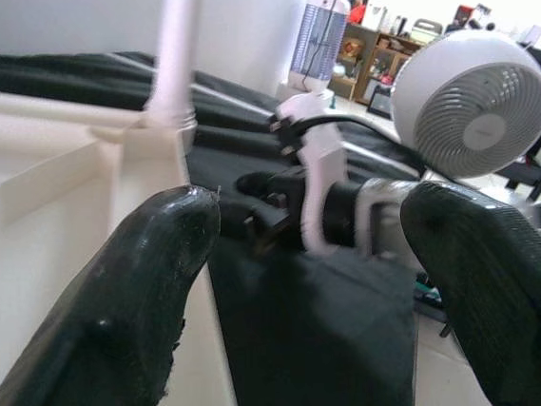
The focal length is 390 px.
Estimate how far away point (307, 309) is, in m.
0.27
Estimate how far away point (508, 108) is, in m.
0.51
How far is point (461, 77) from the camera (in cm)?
50.8
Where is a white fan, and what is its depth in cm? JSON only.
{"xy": [472, 104], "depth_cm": 52.4}
